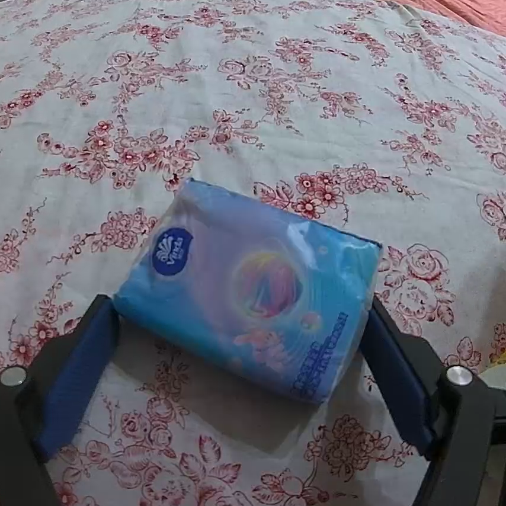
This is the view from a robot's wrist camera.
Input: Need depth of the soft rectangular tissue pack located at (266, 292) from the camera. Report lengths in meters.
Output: The scene depth at the soft rectangular tissue pack located at (266, 292) is 0.097 meters.
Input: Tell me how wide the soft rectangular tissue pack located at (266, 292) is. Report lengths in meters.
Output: The physical width of the soft rectangular tissue pack located at (266, 292) comes out to 0.048 meters.
